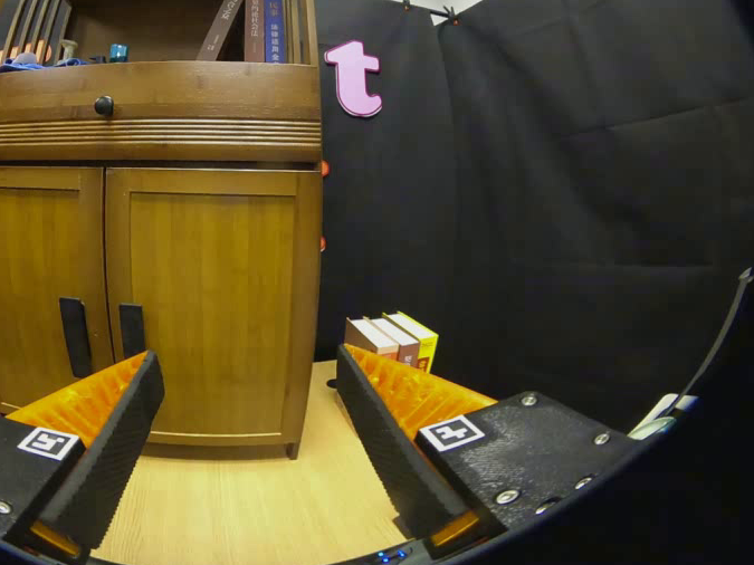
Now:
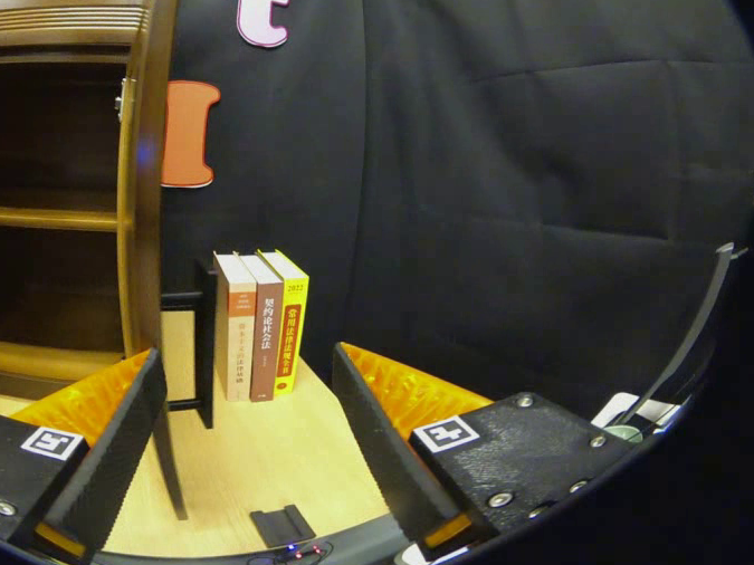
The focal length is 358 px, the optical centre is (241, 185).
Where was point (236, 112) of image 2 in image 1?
[345, 183]
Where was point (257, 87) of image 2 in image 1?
[360, 157]
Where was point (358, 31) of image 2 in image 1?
[442, 92]
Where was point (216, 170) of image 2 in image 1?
[329, 240]
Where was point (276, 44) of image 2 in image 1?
[373, 112]
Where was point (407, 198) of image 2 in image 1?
[499, 251]
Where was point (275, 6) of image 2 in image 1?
[368, 73]
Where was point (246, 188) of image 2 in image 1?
[357, 255]
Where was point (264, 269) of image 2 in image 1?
[397, 331]
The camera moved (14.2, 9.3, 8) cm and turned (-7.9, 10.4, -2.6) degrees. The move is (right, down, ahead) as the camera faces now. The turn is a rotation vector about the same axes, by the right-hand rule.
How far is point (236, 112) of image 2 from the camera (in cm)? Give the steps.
Match in image 1: (345, 183)
Lens distortion: too large to triangulate
Depth by eye ≈ 104.5 cm
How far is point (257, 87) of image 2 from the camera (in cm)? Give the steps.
Match in image 1: (360, 157)
Lens distortion: too large to triangulate
Depth by eye ≈ 105.3 cm
